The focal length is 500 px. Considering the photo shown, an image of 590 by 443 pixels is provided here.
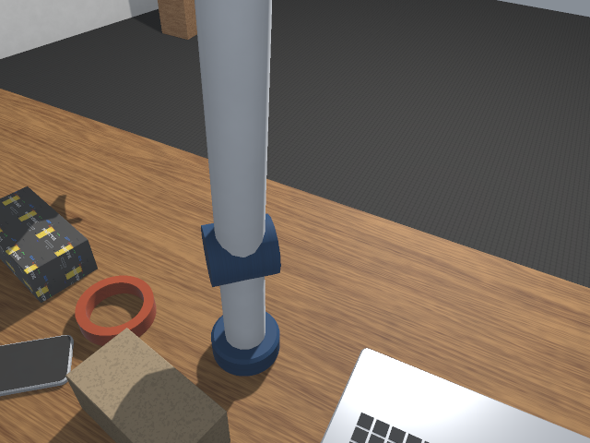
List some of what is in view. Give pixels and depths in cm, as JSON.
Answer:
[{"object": "box", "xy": [41, 245], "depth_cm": 70.8}]

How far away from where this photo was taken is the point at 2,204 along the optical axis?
2.524ft

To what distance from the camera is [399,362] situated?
64.3cm

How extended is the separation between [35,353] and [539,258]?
188.5 cm

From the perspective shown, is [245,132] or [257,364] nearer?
[245,132]

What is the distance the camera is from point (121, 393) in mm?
535

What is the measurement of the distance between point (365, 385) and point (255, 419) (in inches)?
5.45

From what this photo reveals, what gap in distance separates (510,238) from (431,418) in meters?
1.674

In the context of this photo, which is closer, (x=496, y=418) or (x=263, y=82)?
(x=263, y=82)

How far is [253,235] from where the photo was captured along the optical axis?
49.2 centimetres

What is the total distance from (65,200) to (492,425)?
74.2 centimetres

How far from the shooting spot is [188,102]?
2.833 m

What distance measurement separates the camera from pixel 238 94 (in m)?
0.363

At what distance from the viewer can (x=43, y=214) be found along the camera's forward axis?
0.755 m

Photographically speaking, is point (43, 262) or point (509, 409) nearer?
point (509, 409)

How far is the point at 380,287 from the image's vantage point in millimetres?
750

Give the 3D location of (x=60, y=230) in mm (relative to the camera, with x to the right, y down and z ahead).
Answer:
(-340, 13, 731)

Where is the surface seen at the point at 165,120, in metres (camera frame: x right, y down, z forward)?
(-0.690, -0.538, 2.689)
